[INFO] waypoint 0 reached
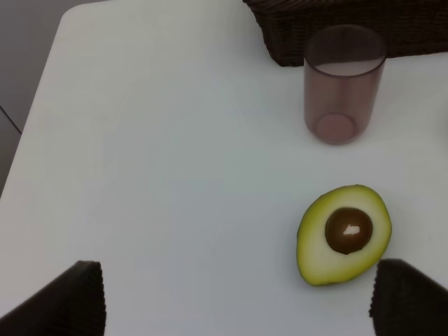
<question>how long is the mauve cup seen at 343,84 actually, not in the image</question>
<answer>10.2 cm</answer>
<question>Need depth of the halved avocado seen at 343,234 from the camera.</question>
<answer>29.0 cm</answer>
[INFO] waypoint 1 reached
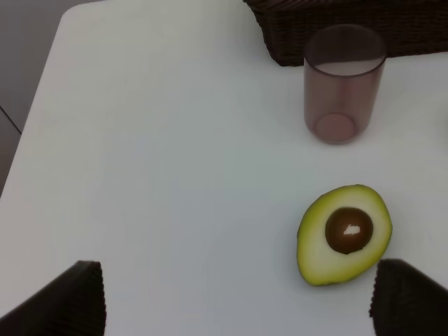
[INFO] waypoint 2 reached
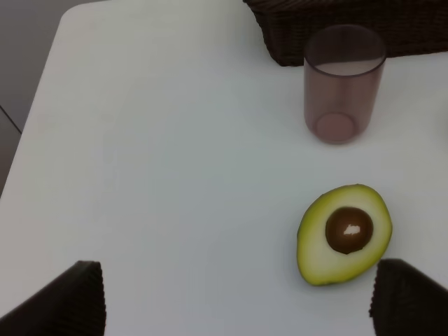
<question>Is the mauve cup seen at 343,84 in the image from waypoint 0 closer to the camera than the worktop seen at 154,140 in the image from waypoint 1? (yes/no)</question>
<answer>yes</answer>
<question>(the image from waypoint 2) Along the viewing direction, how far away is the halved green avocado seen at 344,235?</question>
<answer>28.9 cm</answer>
